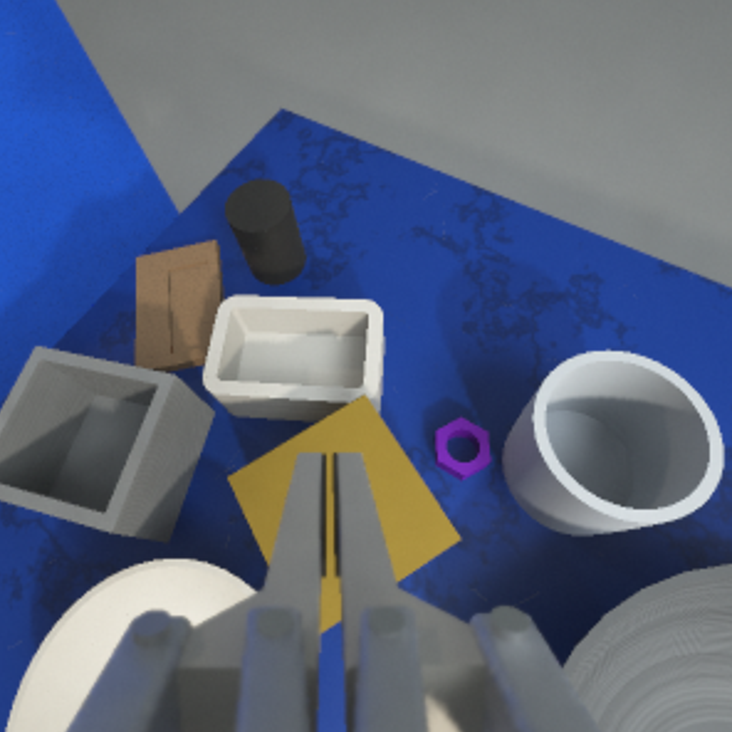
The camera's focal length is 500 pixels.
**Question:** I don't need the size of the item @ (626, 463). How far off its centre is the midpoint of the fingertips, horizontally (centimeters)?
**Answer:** 10.8

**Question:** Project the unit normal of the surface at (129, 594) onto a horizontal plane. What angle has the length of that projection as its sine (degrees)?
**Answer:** 61

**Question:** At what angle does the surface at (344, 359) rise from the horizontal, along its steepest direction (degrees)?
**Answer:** 0

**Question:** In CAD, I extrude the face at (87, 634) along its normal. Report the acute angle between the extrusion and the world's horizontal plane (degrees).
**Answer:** 29

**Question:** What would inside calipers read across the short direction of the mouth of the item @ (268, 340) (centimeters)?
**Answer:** 4.3

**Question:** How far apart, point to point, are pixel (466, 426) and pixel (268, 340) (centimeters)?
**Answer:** 12.2

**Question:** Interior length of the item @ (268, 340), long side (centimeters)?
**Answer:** 7.6

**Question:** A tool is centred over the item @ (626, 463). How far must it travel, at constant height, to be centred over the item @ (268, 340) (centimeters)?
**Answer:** 14.7

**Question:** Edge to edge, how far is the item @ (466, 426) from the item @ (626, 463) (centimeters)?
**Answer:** 0.8

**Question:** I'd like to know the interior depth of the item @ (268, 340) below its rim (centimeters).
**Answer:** 3.1

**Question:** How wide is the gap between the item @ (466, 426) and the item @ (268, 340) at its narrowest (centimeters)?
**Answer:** 3.2

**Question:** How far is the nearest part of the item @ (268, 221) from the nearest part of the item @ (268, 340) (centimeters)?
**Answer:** 3.0

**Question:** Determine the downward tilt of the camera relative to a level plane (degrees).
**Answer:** 67

